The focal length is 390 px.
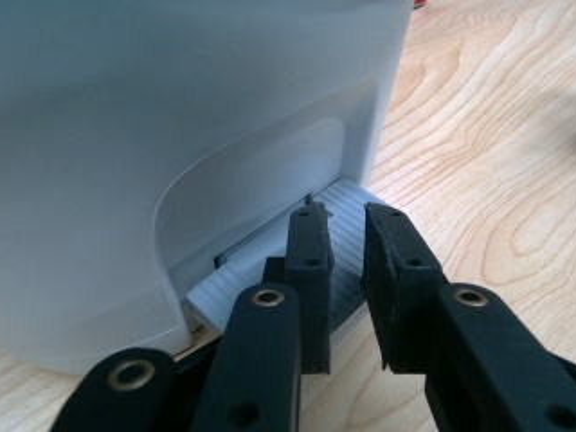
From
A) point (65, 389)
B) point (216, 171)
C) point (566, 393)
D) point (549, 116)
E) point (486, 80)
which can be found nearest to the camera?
point (566, 393)

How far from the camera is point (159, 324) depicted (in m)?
0.096

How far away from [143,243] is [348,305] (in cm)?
5.0

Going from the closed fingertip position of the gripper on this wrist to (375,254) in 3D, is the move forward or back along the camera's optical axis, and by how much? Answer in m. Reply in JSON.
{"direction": "back", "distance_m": 0.025}

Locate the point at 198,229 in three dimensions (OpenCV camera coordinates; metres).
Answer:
(-0.022, 0.003, 0.099)

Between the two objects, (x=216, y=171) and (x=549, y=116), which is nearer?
(x=216, y=171)

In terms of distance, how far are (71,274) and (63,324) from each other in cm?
2.2

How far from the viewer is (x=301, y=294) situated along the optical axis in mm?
76

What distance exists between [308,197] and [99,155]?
65 mm

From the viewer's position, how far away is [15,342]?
10.0 cm

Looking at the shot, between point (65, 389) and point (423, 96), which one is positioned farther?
point (423, 96)

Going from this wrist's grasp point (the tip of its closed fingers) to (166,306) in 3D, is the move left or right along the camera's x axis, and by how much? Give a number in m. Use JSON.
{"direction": "left", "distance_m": 0.044}

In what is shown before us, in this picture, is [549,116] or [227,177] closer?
[227,177]

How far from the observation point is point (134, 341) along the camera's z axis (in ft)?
0.318

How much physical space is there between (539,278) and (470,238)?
0.029m

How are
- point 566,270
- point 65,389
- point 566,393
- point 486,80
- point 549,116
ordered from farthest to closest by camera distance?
point 486,80 > point 549,116 > point 566,270 > point 65,389 > point 566,393

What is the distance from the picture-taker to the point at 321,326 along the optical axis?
0.077 metres

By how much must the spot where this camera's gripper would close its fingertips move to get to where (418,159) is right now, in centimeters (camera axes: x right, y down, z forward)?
(5.1, -3.5, 8.4)

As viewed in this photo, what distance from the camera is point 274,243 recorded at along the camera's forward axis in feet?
0.342

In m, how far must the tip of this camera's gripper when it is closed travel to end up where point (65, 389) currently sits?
0.097

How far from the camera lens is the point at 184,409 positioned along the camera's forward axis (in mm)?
61

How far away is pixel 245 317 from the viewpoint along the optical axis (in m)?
0.065

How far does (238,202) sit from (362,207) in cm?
4.1

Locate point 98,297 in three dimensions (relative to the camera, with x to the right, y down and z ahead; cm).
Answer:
(-4.4, 1.9, 9.2)

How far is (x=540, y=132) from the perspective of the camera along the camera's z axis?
0.697 ft

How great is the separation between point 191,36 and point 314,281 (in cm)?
4.8

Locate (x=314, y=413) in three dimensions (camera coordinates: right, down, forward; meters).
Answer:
(0.008, 0.059, 0.116)
